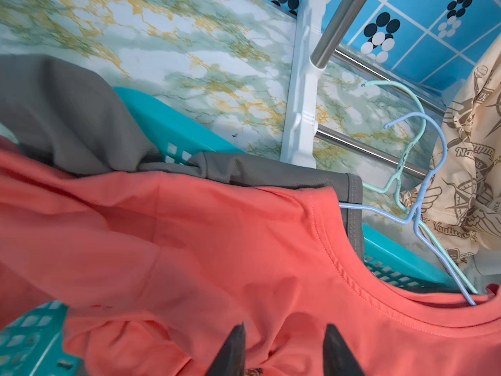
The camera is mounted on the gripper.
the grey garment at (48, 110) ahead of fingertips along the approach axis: 6 cm
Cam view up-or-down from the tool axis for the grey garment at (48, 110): up
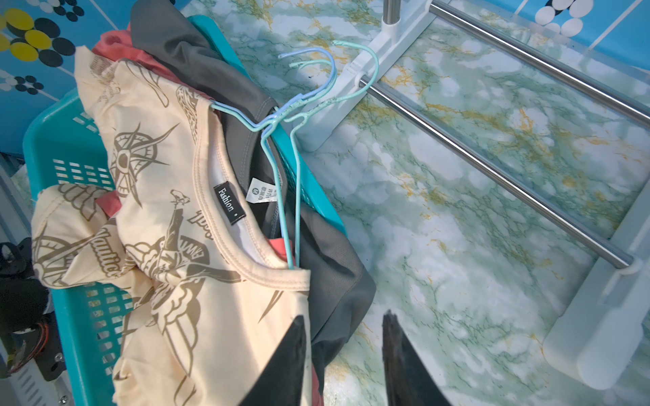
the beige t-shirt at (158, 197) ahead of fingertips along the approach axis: 12 cm
